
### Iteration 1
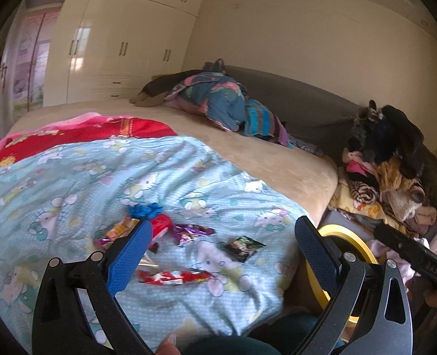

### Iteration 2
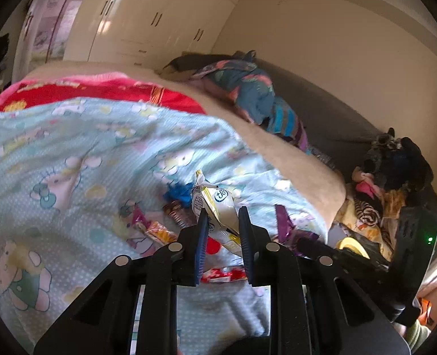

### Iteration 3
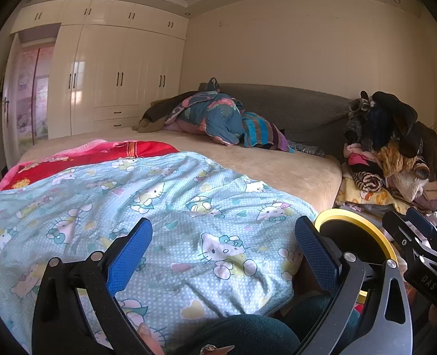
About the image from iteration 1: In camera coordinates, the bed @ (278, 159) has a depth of 91 cm.
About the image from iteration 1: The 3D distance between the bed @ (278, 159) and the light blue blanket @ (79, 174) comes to 89 cm.
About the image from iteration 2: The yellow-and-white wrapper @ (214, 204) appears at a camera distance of 13 cm.
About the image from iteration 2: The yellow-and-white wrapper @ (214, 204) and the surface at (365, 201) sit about 120 cm from each other.
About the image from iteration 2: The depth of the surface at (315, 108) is 148 cm.
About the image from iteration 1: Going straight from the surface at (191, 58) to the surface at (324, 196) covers 306 cm.
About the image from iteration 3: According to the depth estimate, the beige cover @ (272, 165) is 90 cm from the camera.
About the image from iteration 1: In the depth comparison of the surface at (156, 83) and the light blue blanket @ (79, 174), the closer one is the light blue blanket @ (79, 174).
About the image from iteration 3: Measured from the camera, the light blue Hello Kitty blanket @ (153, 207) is 41 cm away.
